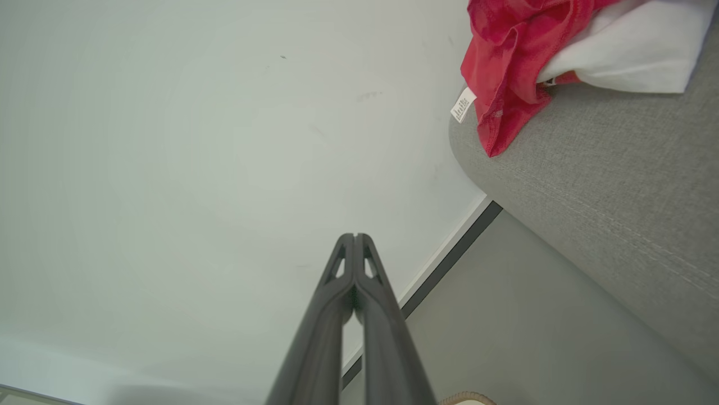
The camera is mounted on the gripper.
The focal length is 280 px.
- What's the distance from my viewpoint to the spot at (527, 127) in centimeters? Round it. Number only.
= 25
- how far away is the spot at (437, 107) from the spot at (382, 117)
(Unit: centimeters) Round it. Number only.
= 12
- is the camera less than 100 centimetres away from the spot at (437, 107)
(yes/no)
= yes
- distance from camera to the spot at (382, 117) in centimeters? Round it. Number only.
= 55
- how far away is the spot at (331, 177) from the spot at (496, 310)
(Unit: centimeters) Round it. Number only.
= 47
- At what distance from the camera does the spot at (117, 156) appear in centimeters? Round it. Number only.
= 54
